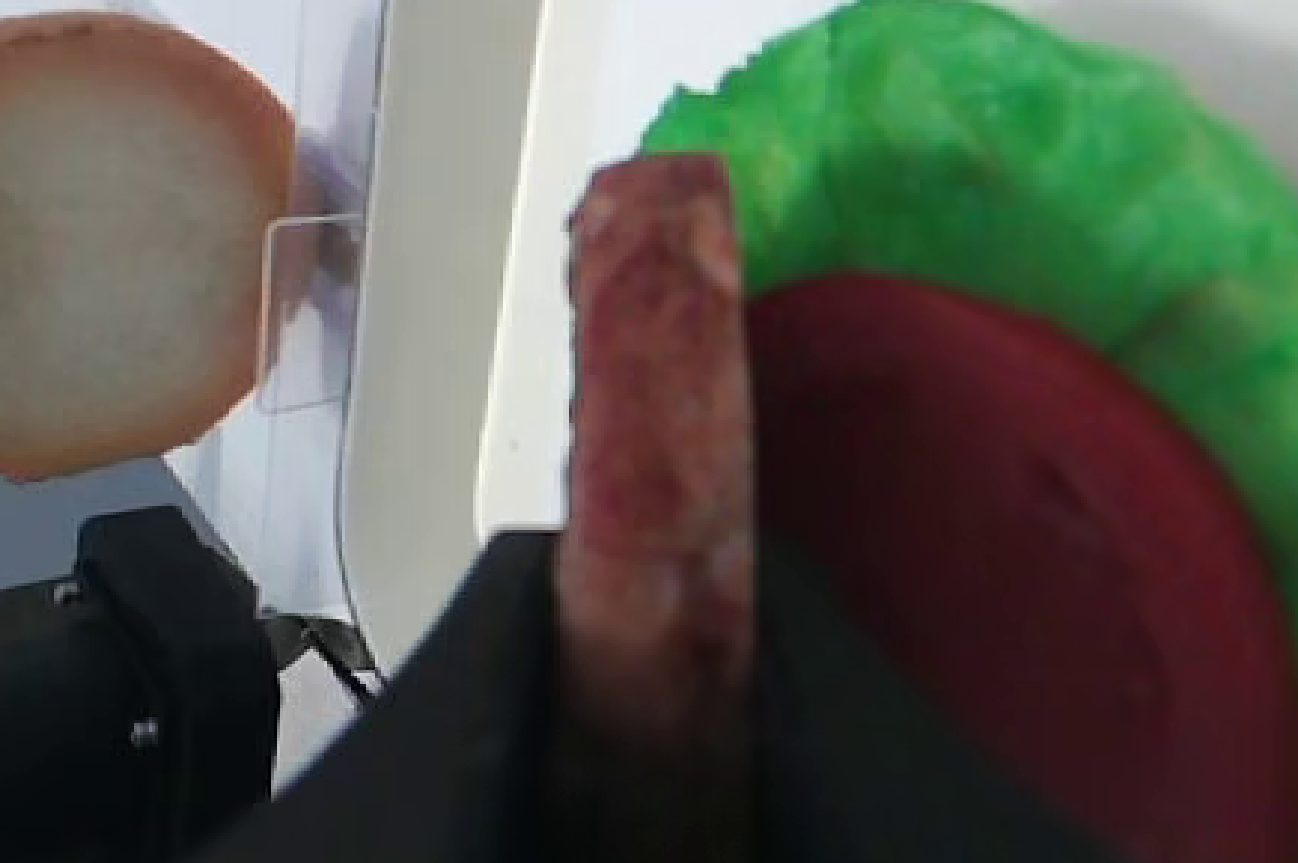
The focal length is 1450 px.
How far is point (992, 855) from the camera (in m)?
0.072
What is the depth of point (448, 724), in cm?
8.6
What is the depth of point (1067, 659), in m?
0.134
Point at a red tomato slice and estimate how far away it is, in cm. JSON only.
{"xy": [1019, 554], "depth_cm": 13.7}
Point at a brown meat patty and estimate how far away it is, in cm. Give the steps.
Location: (659, 403)
Opposite edges: (554, 618), (753, 628)
Apparent span = sqrt((753 - 554)^2 + (628 - 618)^2) = 199 px
Physical span ≈ 1.4 cm
Depth = focal length * physical span / apparent span = 1450 * 1.4 / 199 = 10.2 cm
